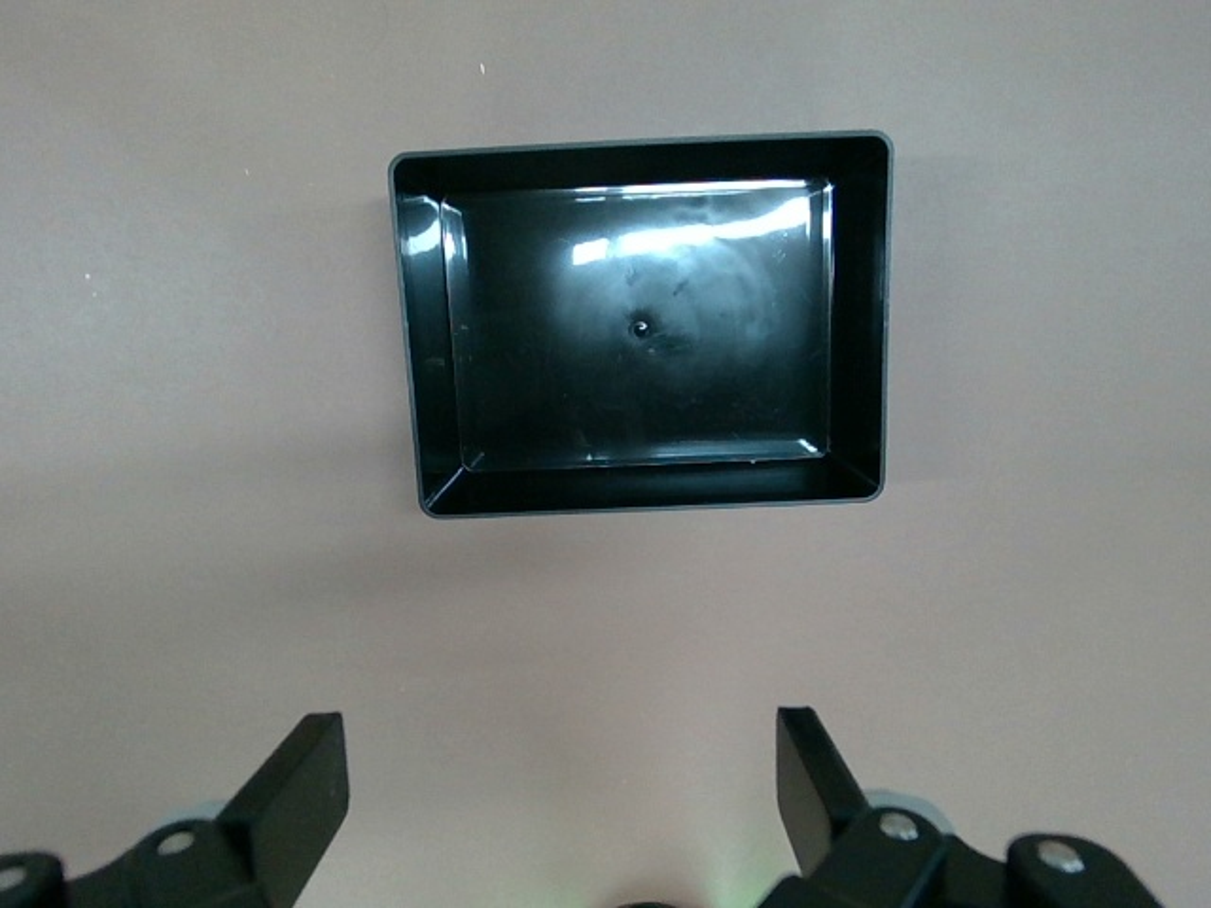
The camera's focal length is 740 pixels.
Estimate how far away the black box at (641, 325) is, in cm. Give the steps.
Physical size ≈ 32.4 cm
Edge pixels: (406, 336), (886, 315)
Size in the image = √((886 - 406)² + (336 - 315)²) = 480 px
Depth = focal length × physical size / size in the image = 740 × 32.4 / 480 = 50.0 cm
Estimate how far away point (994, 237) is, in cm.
56.0
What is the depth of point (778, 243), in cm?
56.5
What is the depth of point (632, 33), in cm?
53.4
